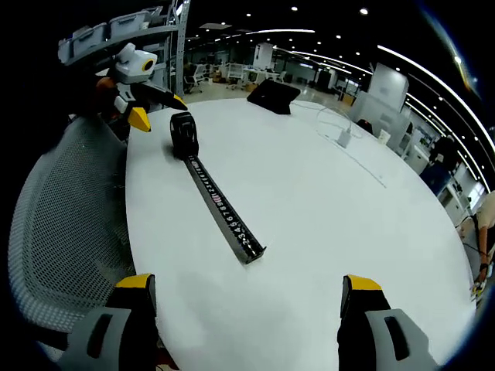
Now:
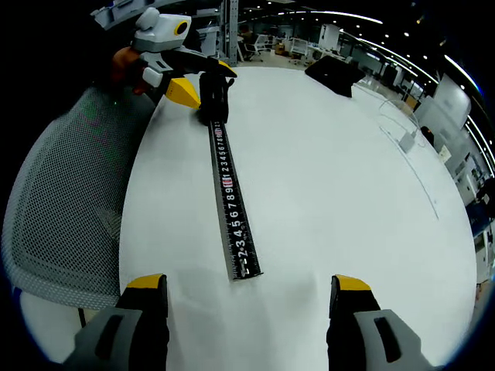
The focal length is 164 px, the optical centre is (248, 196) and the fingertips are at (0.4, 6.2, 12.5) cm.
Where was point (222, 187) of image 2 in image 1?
[214, 202]
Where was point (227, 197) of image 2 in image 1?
[221, 208]
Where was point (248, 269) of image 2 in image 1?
[254, 251]
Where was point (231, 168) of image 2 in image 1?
[216, 188]
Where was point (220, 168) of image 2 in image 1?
[207, 189]
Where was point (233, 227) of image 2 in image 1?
[233, 226]
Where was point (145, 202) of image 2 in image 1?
[145, 225]
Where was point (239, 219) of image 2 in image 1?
[235, 221]
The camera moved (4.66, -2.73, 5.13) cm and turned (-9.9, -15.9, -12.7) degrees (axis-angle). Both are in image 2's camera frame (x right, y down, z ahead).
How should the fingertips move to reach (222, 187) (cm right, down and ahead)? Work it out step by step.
Same point in image 1: (214, 202)
Lens distortion: small
With the camera's turn undone = (214, 202) rotated by (9.9, 15.9, 12.7) degrees = (262, 171)
Shift in x = 262 - 222 = 40 px
Pixels from centre = 262 - 248 = 14 px
Depth = (focal length × move right - pixels from centre × move ahead) / shift = (164 × 4.66 - 14 × 5.13) / 40 = (764.24 - 71.82) / 40 = 692.42 / 40 = 17.3 cm
Right of the camera = (x - centre x) × depth / focal length = (222 - 248) × 17.3 / 164 = -2.7 cm
Down from the camera = (y - centre y) × depth / focal length = (187 - 196) × 17.3 / 164 = -0.9 cm
Offset = (right, down, depth) - fingertips = (-2.7, -0.9, 17.3) - (0.4, 6.2, 12.5) = (-3.1, -7.1, 4.8) cm
If I closed now, would that point be between the fingertips? no
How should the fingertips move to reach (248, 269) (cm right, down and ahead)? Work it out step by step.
Same point in image 1: (254, 251)
Lens distortion: small
With the camera's turn undone = (254, 251) rotated by (9.9, 15.9, 12.7) degrees = (290, 228)
Shift in x = 290 - 248 = 42 px
Pixels from centre = 290 - 248 = 42 px
Depth = (focal length × move right - pixels from centre × move ahead) / shift = (164 × 4.66 - 42 × 5.13) / 42 = (764.24 - 215.46) / 42 = 548.78 / 42 = 13.1 cm
Right of the camera ≈ 0.0 cm
Down from the camera ≈ 6.3 cm
Offset = (right, down, depth) - fingertips = (0.0, 6.3, 13.1) - (0.4, 6.2, 12.5) = (-0.4, 0.1, 0.6) cm
If I closed now, would that point be between the fingertips? maybe
